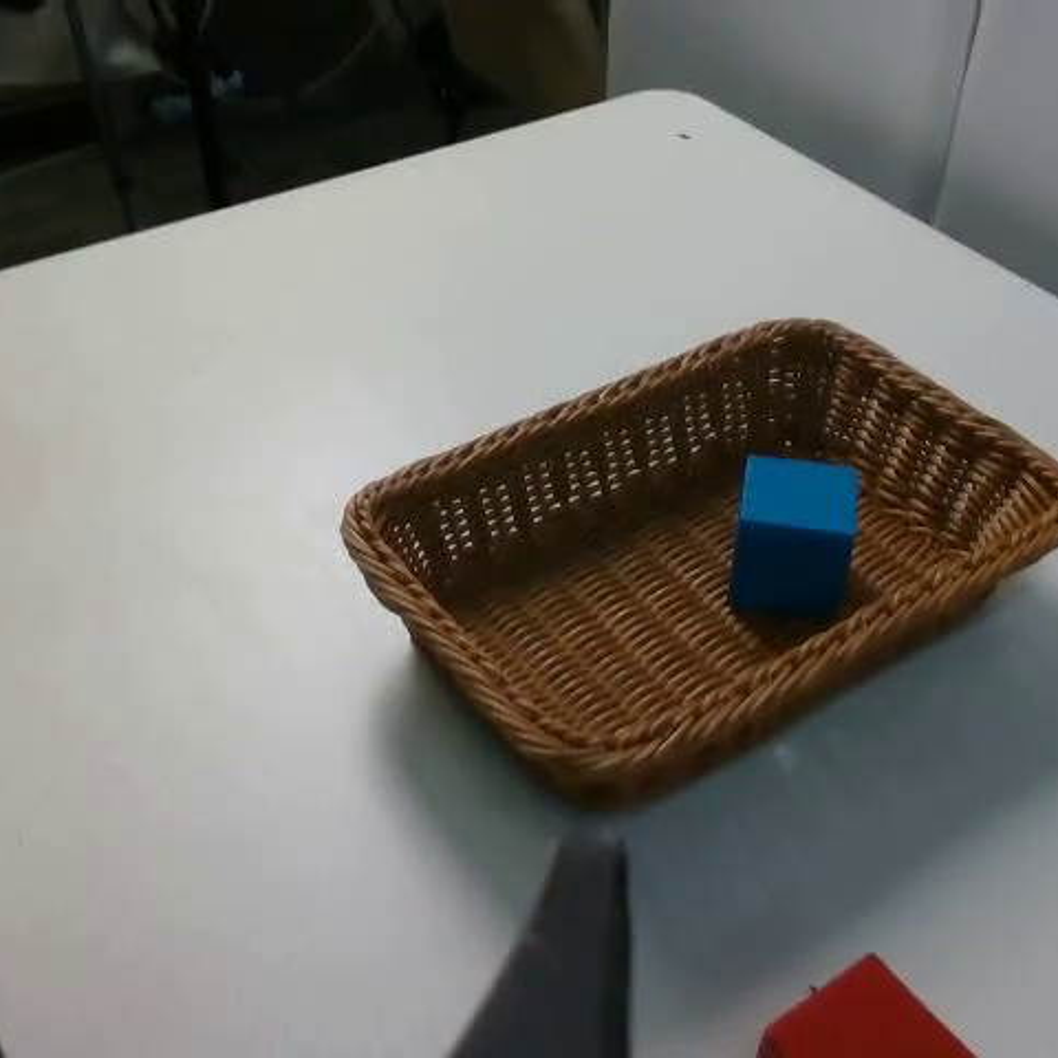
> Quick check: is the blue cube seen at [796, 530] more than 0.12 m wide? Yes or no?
No
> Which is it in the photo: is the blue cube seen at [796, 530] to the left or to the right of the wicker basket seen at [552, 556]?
right
